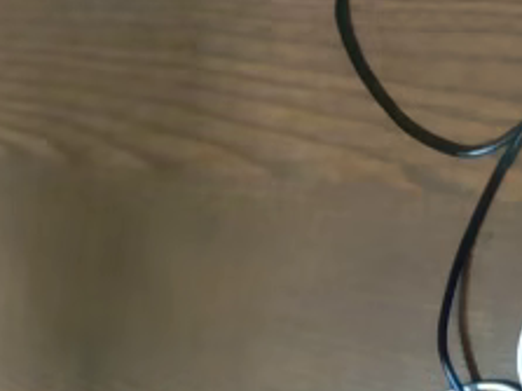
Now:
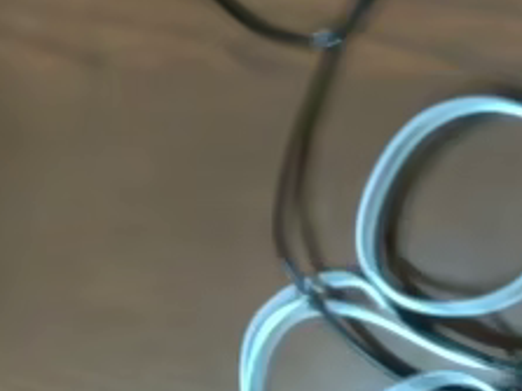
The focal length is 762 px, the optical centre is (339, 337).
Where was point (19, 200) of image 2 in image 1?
[202, 285]
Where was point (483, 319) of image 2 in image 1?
out of view
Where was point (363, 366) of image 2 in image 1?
out of view
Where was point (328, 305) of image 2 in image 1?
out of view
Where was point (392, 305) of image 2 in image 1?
out of view
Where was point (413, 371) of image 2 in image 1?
out of view
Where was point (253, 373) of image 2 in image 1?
out of view
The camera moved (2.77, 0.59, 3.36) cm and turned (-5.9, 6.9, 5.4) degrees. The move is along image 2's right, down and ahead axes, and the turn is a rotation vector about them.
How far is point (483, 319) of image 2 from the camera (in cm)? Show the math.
Same point in image 1: out of view, so can't triangulate
Depth by eye ≈ 29.4 cm
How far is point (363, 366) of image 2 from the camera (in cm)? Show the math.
Same point in image 1: out of view, so can't triangulate
Depth by eye ≈ 31.6 cm
